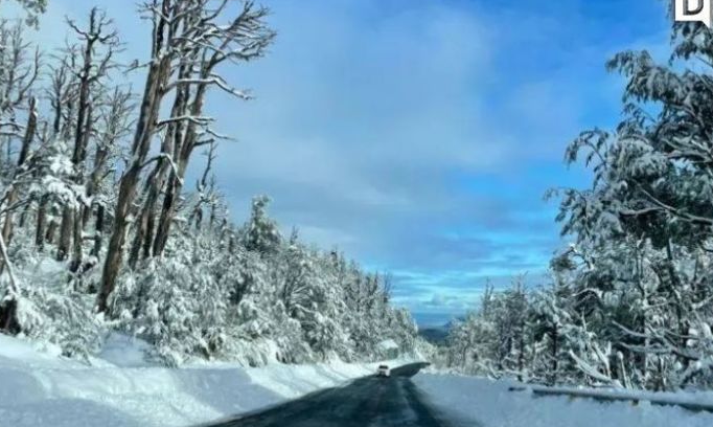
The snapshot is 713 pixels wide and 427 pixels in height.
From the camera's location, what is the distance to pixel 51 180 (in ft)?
52.9

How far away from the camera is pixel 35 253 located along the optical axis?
2714cm

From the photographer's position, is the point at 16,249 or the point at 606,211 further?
the point at 16,249

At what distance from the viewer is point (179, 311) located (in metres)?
23.9

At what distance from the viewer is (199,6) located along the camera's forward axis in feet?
68.6

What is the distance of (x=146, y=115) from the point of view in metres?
19.5

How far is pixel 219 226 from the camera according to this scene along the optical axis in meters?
56.6

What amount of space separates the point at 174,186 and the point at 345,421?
1270 cm

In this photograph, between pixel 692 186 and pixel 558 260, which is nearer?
pixel 692 186

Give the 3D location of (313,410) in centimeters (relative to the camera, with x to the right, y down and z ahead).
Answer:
(-134, 609, 2060)

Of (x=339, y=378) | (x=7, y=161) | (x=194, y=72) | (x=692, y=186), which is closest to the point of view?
(x=692, y=186)

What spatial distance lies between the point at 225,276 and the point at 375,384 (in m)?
16.4

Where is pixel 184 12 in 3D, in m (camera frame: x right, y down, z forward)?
(-5.14, -6.01, 20.32)

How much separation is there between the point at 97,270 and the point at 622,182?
18.7m

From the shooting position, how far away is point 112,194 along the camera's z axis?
52.1m

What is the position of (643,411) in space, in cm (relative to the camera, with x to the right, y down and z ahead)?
(414, 286, 949)

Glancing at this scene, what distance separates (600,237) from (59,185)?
42.6 feet

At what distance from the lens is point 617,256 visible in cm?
2035

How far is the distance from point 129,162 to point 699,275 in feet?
51.5

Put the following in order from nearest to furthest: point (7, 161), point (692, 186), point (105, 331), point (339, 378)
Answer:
point (692, 186) → point (105, 331) → point (7, 161) → point (339, 378)

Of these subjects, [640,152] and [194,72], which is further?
[194,72]

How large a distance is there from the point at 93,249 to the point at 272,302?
49.7 feet

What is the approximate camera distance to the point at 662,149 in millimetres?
16020
